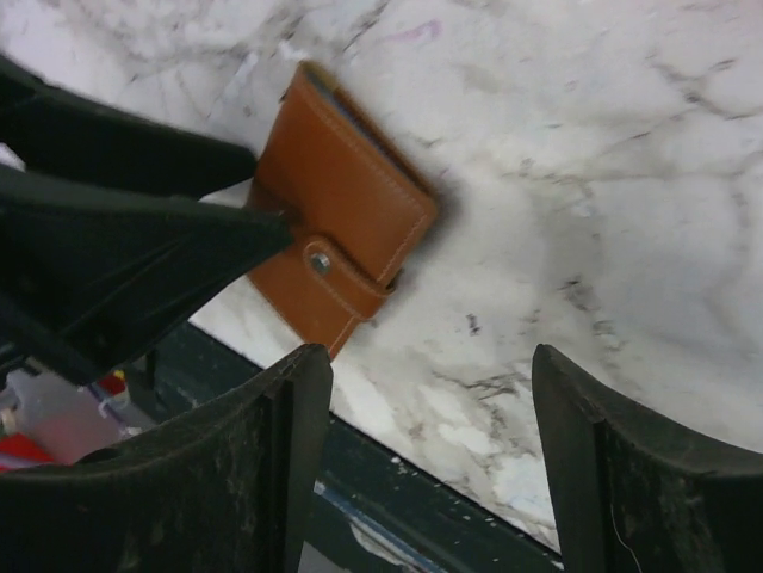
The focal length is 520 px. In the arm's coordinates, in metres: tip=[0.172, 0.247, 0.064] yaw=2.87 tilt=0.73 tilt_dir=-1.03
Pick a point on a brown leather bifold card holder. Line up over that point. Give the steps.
Brown leather bifold card holder: at (337, 179)
Going straight down, the gripper lands at: (512, 294)
Gap right in the picture ≈ -0.063 m
Gap up in the picture ≈ 0.040 m
Picture right, in the arm's axes = (cos(yaw), sin(yaw)) = (cos(2.87), sin(2.87)) = (-0.963, 0.268)
Picture up, in the arm's axes = (-sin(yaw), cos(yaw)) = (-0.268, -0.963)
Move = gap right × picture right + gap up × picture up = -0.063 × (-0.963, 0.268) + 0.040 × (-0.268, -0.963) = (0.050, -0.055) m
New position = tip + move = (0.172, 0.247) + (0.050, -0.055) = (0.222, 0.192) m
Distance to move = √(0.050² + (-0.055)²) = 0.074 m
Lined up before moving (within 0.02 m)? 0.074 ≥ 0.02, so no
